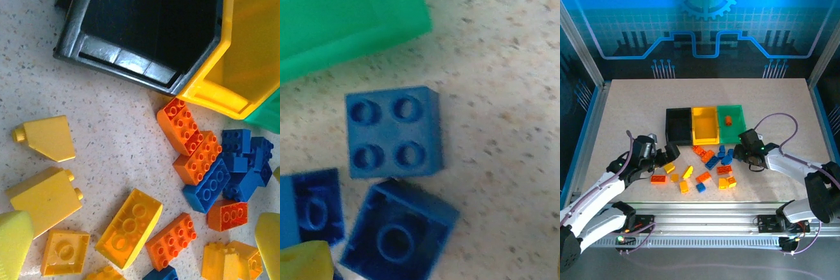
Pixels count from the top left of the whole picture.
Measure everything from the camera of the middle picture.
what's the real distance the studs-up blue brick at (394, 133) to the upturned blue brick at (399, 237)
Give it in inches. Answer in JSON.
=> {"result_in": 1.5}
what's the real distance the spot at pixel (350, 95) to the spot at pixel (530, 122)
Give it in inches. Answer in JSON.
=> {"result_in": 2.7}
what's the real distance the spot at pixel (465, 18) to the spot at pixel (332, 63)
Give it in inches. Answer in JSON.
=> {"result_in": 2.2}
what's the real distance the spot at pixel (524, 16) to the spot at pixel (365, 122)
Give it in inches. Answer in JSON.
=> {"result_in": 2.8}
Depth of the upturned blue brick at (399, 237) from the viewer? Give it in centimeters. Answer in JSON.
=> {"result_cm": 12.0}
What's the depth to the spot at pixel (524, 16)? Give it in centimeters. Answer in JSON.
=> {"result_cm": 12.0}
